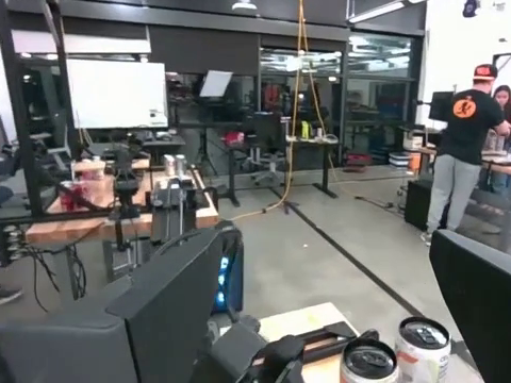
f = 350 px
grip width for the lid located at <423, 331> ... 0.053 meters
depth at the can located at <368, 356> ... 0.342 meters
